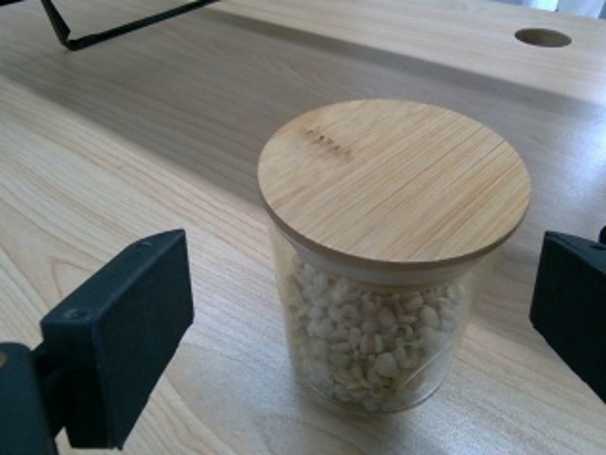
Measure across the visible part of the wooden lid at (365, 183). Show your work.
True size ~ 6.4 cm
Opposite edges: (260, 183), (529, 183)
Apparent size = 529 - 260 = 269 px
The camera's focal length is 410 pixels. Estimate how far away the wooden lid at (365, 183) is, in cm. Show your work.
Distance = focal length * true size / apparent size = 410 * 6.4 / 269 = 9.8 cm
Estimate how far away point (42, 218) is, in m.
0.214
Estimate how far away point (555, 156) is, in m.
0.247
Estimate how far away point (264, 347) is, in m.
0.159
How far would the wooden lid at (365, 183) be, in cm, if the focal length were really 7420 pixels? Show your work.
Distance = focal length * true size / apparent size = 7420 * 6.4 / 269 = 176.5 cm
